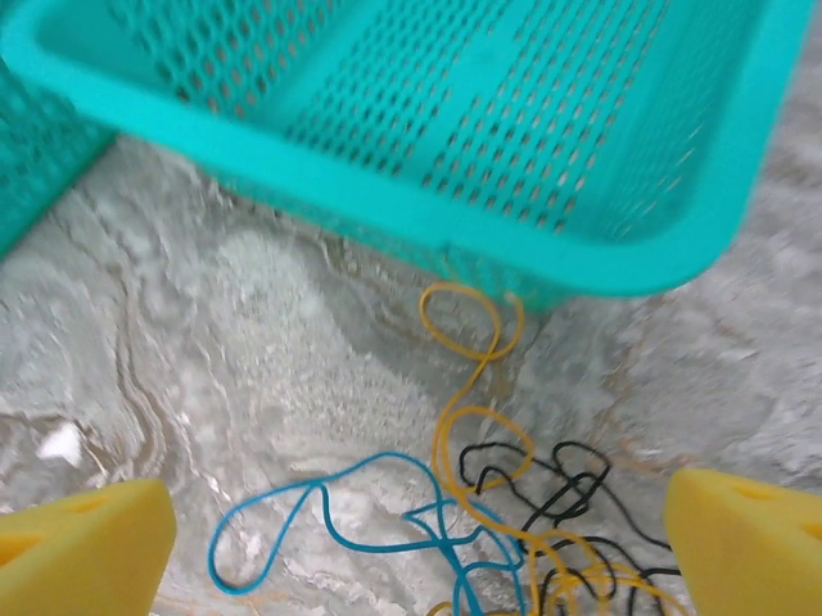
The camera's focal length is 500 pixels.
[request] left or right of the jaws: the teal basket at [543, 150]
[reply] That's right.
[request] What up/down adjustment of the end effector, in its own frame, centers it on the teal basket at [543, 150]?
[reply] The gripper should go 35mm up.
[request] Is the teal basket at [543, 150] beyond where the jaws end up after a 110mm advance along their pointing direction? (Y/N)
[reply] Y
